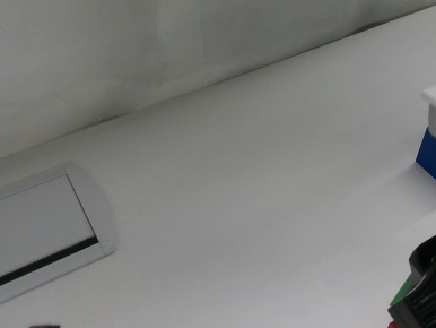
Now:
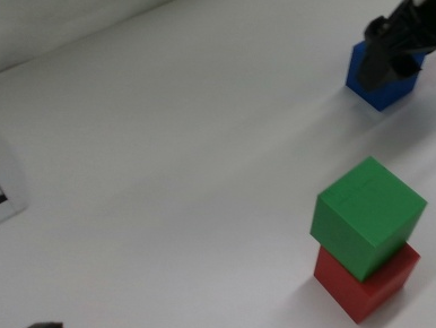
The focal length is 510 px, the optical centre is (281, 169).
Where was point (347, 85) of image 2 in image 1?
[417, 161]
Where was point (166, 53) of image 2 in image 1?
[249, 117]
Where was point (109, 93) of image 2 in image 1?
[194, 150]
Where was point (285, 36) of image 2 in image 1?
[360, 110]
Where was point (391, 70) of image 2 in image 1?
moved
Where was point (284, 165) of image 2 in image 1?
[352, 235]
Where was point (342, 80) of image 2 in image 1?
[413, 157]
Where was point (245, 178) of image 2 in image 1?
[314, 243]
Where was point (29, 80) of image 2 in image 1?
[126, 133]
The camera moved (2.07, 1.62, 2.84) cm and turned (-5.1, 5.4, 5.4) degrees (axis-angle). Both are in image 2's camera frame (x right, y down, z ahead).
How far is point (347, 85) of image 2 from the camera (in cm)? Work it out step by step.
Match in image 1: (417, 161)
Lens distortion: small
With the camera's turn undone = (417, 161) rotated by (5.1, -5.4, -5.4) degrees = (364, 106)
Parallax in y = 106 - 85 = 21 px
Pixels from centre = 106 - 169 = -63 px
Depth = (focal length * move down - pixels from centre * move ahead) / parallax = (510 * 1.62 - (-63) * 2.84) / 21 = (826.2 - (-178.92)) / 21 = 1005.12 / 21 = 47.9 cm
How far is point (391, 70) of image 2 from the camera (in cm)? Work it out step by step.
Match in image 1: it moved, so can't triangulate
Depth ≈ 39.5 cm
